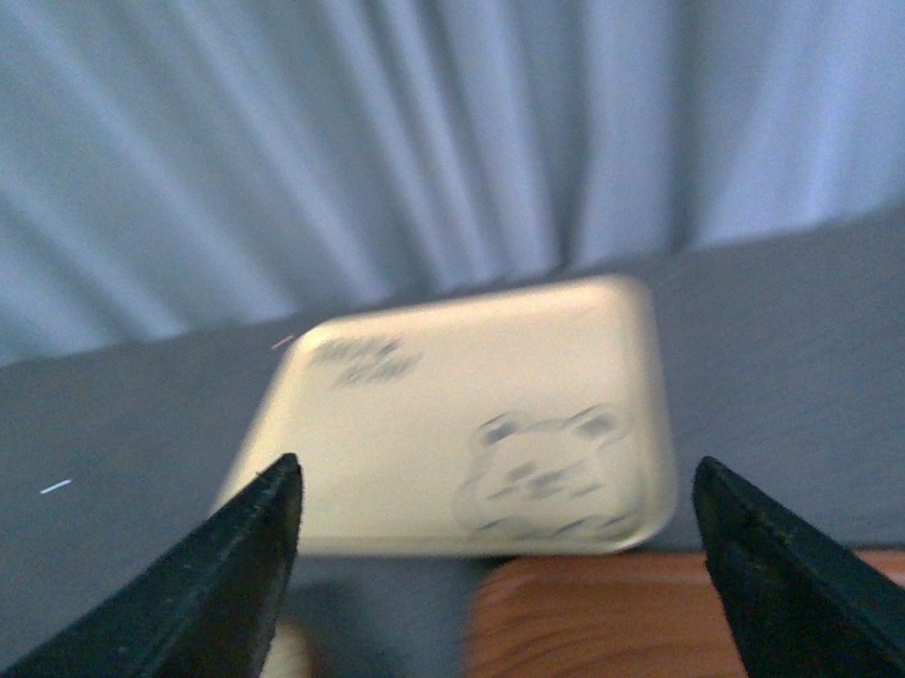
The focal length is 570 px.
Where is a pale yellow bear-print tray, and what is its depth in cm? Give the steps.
Pixel: (491, 424)
Endpoints: (233, 468), (664, 405)
Span in the image = √((664 − 233)² + (468 − 405)²) = 436 px
True span ≈ 32.6 cm
Distance from the camera = focal length × true span ÷ span in the image = 570 × 32.6 ÷ 436 = 42.6 cm
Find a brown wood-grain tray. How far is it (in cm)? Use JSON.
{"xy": [624, 615], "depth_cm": 27.9}
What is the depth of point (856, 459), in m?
0.298
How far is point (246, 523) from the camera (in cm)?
7.9
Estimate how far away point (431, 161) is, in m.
0.433
